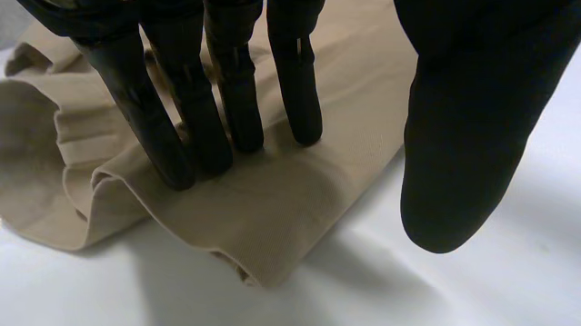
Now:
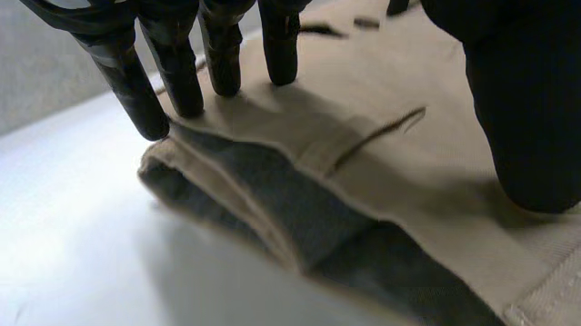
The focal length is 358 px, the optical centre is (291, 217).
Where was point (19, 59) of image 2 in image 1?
out of view
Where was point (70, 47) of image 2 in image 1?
out of view
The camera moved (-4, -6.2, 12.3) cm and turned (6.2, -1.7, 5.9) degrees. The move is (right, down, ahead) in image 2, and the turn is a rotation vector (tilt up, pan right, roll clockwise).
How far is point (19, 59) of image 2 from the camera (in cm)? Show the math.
Match in image 1: out of view, so can't triangulate
Estimated depth ≈ 52.6 cm
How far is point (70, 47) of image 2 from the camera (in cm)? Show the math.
Match in image 1: out of view, so can't triangulate
Estimated depth ≈ 55.3 cm
